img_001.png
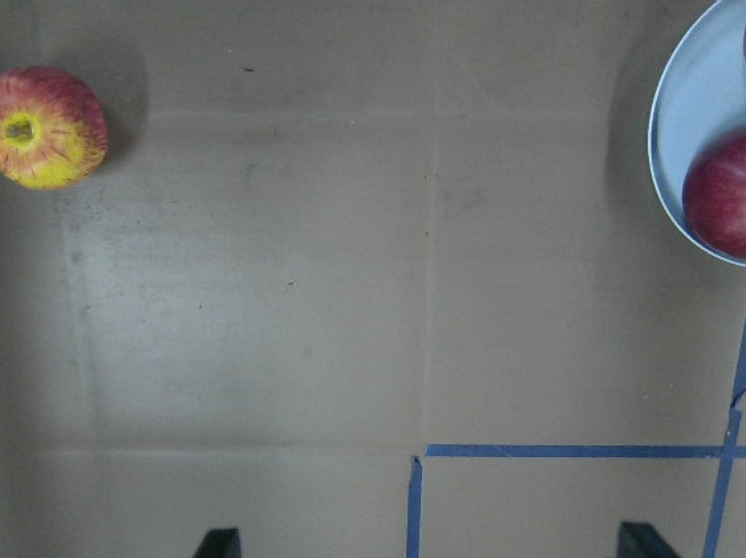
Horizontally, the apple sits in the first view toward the left.
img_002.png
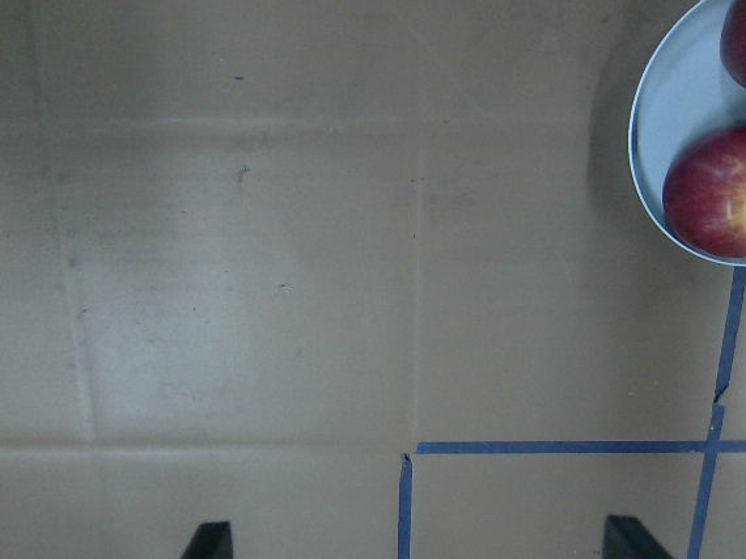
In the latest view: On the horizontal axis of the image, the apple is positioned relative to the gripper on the right.
